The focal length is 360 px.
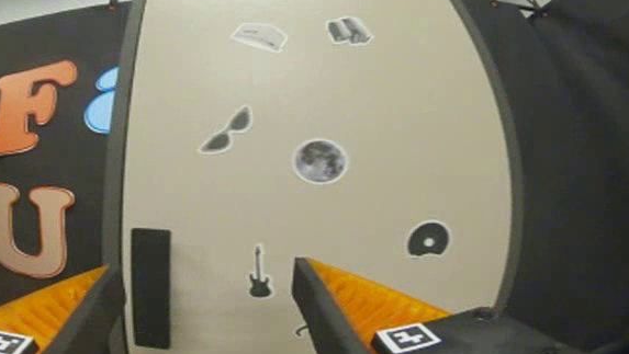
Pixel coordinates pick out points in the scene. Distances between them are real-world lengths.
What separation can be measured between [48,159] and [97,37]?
434mm

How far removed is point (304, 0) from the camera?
0.357m

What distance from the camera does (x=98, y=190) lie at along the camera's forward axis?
751 mm

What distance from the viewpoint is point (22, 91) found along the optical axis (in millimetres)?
749

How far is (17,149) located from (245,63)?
83.5cm

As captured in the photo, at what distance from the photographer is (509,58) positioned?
85.4 cm

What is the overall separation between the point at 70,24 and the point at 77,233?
0.734 metres

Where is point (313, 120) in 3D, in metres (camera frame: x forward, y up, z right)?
(0.326, 0.059, 0.000)

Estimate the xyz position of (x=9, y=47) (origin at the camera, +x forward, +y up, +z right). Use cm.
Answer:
(76.6, 47.4, -94.5)

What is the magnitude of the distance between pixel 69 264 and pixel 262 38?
0.782 meters

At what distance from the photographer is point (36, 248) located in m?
0.706

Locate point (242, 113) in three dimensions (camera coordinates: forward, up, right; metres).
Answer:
(0.314, 0.066, -0.064)

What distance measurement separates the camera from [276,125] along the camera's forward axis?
1.043ft

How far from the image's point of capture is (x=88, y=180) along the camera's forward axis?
75.2 cm

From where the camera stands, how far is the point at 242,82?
1.053 ft

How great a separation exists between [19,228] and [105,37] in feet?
2.214

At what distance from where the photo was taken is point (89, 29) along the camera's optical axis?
0.817m

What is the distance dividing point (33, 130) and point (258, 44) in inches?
31.63
